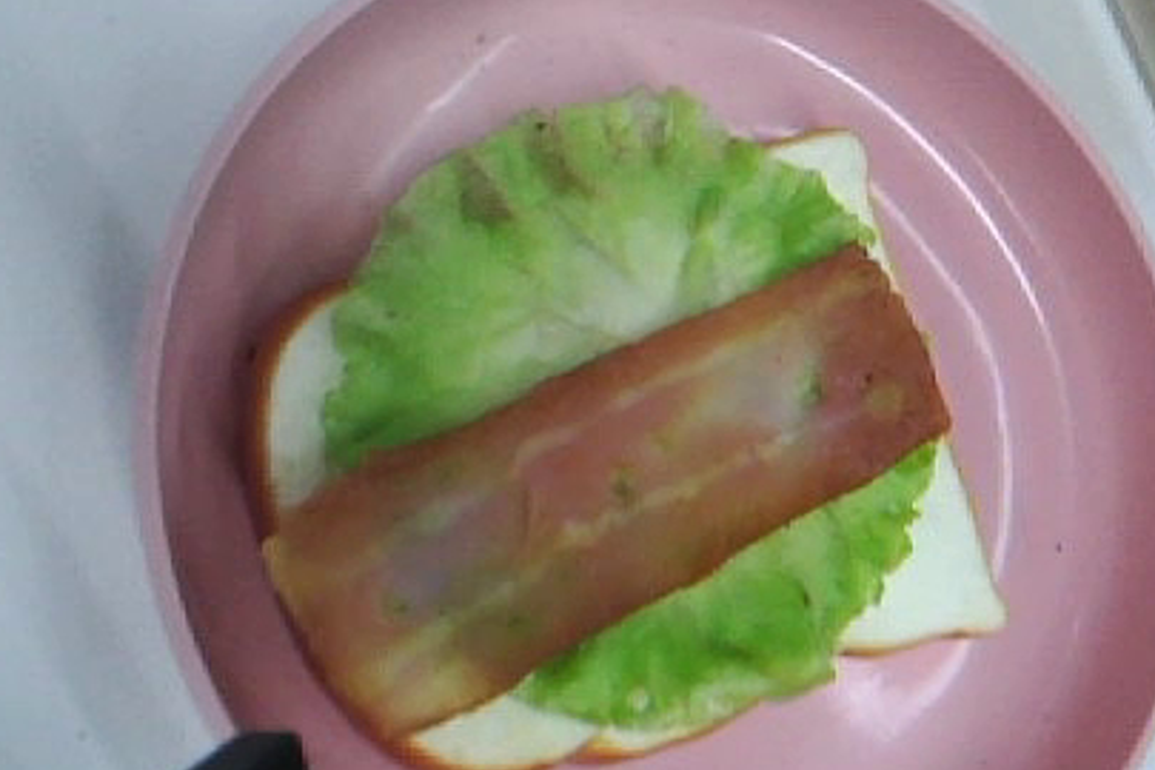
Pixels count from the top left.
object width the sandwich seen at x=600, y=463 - 0.125 meters
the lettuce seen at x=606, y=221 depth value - 0.257 meters
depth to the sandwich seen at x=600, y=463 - 0.246 meters
